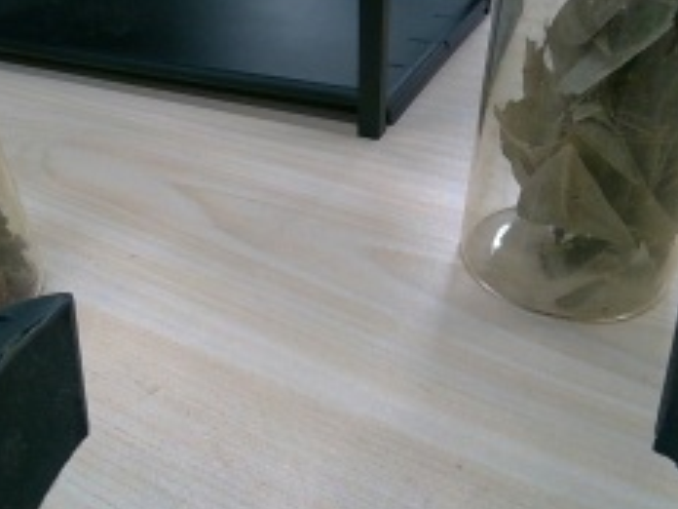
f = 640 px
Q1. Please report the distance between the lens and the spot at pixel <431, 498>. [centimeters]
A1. 14.2

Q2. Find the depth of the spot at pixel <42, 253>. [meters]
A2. 0.213

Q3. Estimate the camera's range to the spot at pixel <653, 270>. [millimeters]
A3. 181

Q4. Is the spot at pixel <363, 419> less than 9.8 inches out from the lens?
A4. Yes

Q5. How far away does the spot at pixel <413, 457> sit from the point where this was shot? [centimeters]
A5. 15.0

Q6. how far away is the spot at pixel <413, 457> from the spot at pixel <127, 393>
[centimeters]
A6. 7.6

